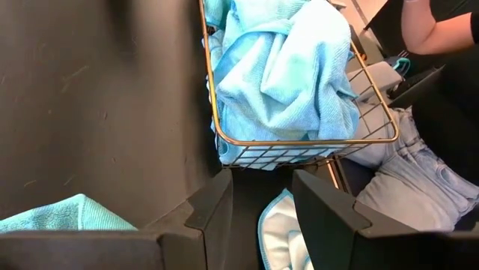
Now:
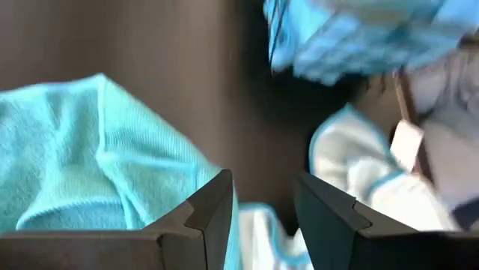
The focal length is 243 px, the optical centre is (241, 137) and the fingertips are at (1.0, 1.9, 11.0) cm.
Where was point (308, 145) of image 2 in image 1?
[258, 225]
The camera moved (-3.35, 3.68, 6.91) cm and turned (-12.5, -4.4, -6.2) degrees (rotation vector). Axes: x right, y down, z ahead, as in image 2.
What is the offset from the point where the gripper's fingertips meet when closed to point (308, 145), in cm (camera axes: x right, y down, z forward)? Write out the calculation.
In image 1: (258, 225)
Lens distortion: small
With the camera's turn undone = (258, 225) rotated by (12.5, 4.4, 6.2) degrees = (269, 171)
Shift in x = 269 - 308 = -39 px
Pixels from centre = 269 - 241 = 28 px
Depth = (focal length * move right - pixels from centre * move ahead) / shift = (243 * (-3.35) - 28 * 6.91) / (-39) = (-814.05 - 193.48) / (-39) = -1007.53 / (-39) = 25.8 cm
Right of the camera = (x - centre x) * depth / focal length = (308 - 241) * 25.8 / 243 = 7.1 cm
Down from the camera = (y - centre y) * depth / focal length = (145 - 137) * 25.8 / 243 = 0.8 cm
Offset = (right, down, depth) - fingertips = (7.1, 0.8, 25.8) - (1.0, 1.9, 11.0) = (6.1, -1.1, 14.8) cm
Between the fingers? no
